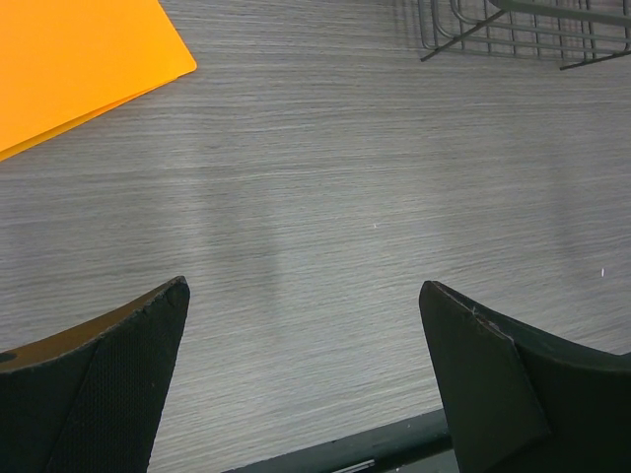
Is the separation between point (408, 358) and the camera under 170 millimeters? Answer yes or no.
no

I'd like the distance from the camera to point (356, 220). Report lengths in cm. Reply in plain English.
From where the picture was taken, point (356, 220) is about 33.1 centimeters away.

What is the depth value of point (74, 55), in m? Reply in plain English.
From the viewpoint of this photo, point (74, 55) is 0.261 meters away.

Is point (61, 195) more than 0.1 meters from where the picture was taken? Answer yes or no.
yes

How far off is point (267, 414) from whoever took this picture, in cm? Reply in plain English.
From the lens, point (267, 414) is about 30.4 centimeters away.

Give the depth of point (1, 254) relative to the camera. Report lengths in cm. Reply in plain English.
The distance from the camera to point (1, 254) is 25.0 centimeters.

